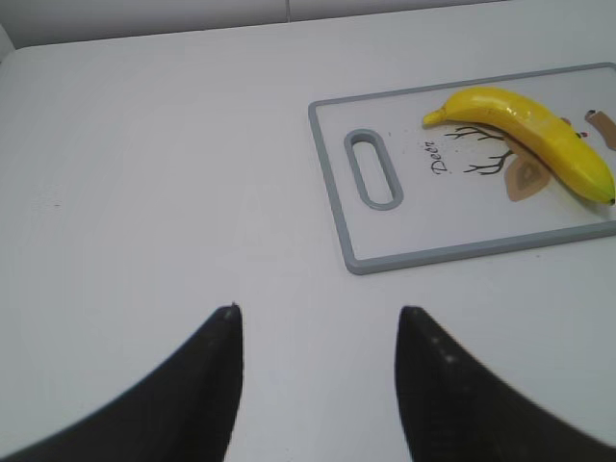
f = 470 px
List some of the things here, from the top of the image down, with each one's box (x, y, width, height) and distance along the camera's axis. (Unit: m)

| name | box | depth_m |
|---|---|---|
| white cutting board | [310, 64, 306, 209] | 0.427 |
| yellow banana | [424, 87, 191, 118] | 0.440 |

